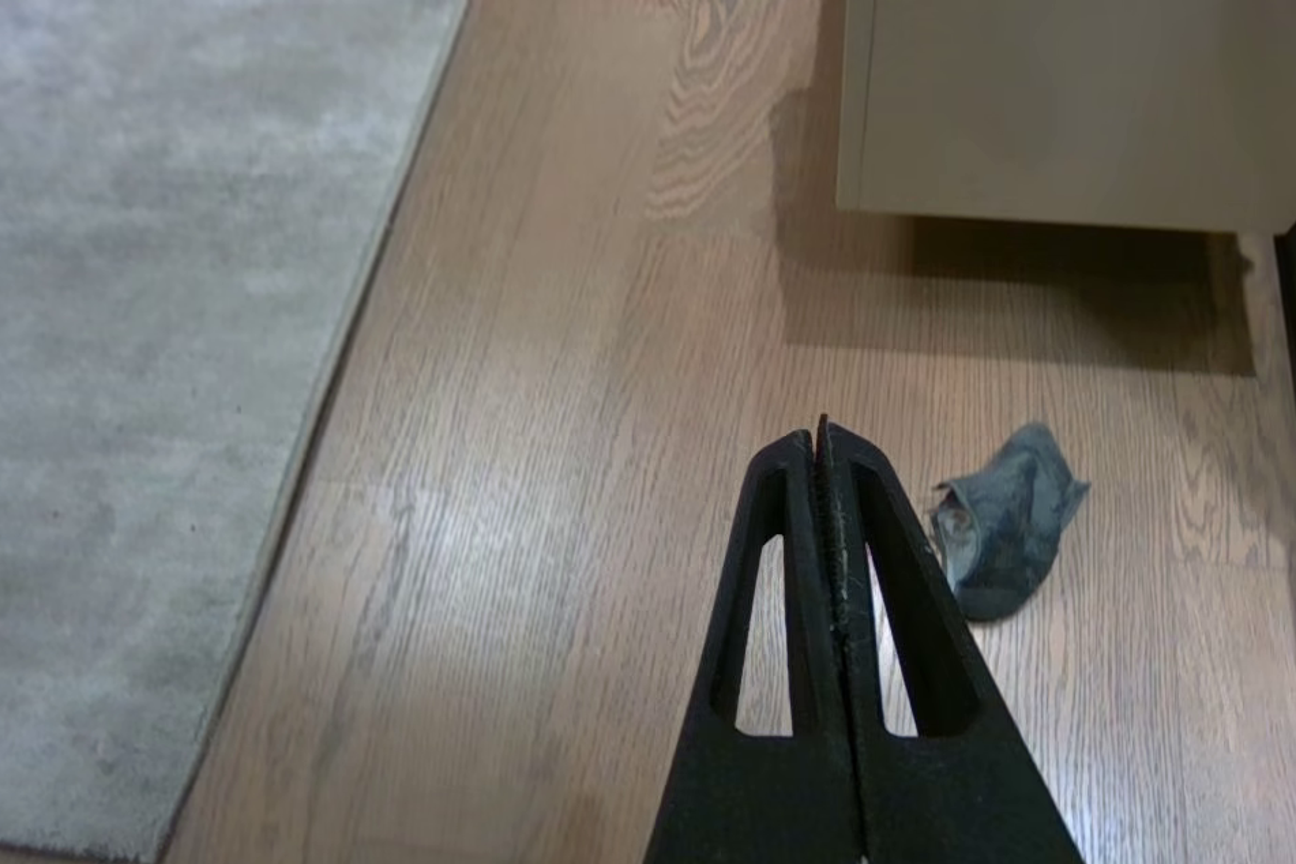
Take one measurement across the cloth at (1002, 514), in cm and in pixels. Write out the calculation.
Real size ≈ 10.1 cm
Edge pixels: (973, 472), (1045, 577)
Apparent size = √((1045 - 973)² + (577 - 472)²) = 127 px
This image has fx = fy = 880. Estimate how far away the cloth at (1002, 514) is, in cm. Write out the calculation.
Distance = focal length × real size / apparent size = 880 × 10.1 / 127 = 70.0 cm
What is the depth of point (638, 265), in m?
0.890
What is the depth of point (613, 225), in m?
0.914
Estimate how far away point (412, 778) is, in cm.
70.2
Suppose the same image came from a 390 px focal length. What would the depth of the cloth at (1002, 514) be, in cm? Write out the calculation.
Distance = focal length × real size / apparent size = 390 × 10.1 / 127 = 31.0 cm
